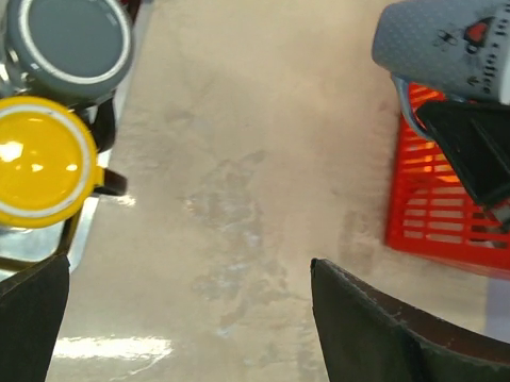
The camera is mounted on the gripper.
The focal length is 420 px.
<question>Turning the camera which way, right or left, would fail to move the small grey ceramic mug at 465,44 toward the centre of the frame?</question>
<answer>left</answer>
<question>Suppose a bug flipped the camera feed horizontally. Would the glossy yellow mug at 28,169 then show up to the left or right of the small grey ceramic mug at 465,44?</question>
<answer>right</answer>
